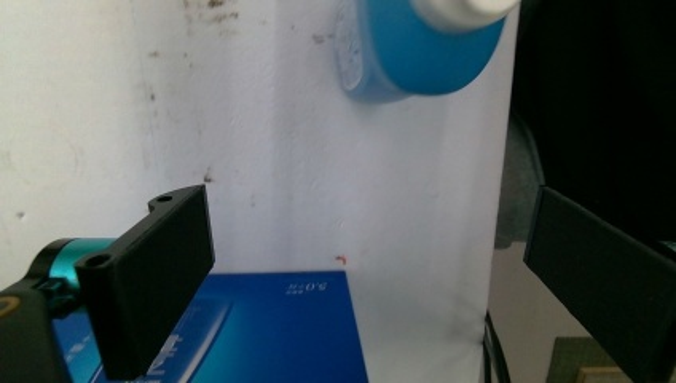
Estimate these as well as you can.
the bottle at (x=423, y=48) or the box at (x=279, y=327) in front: The bottle
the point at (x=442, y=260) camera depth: 12.8 in
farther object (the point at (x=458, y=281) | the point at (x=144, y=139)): The point at (x=458, y=281)
